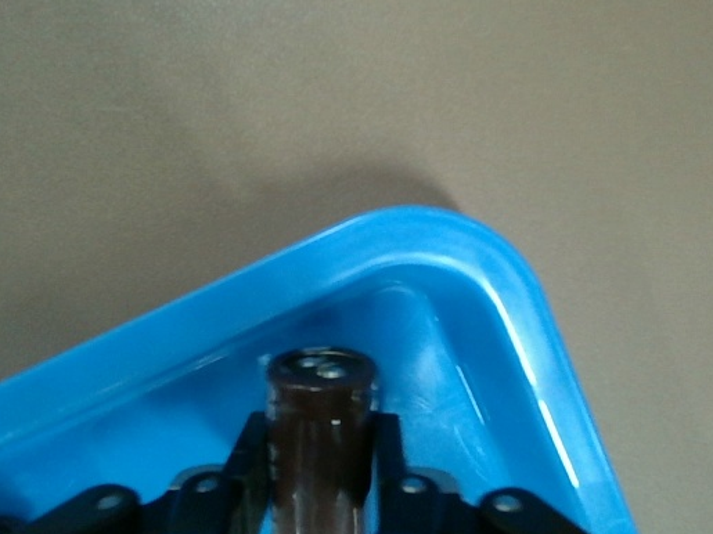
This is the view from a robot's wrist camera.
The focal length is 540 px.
Question: Quick one: depth of the dark brown capacitor at (319, 454)? No need to be exact. Spell it out.
Answer: Thirteen centimetres.

Question: Between the dark brown capacitor at (319, 454) and the spot at (357, 21), what's the distance? No need to be exact. Spell it out.
Answer: Eleven centimetres.

Question: Distance of the spot at (661, 491) from camera < 9 centimetres?
Answer: No.

Question: From where this photo was taken, how far away is the spot at (151, 256)? No need to be exact. Spell it out.
Answer: Fifteen centimetres.

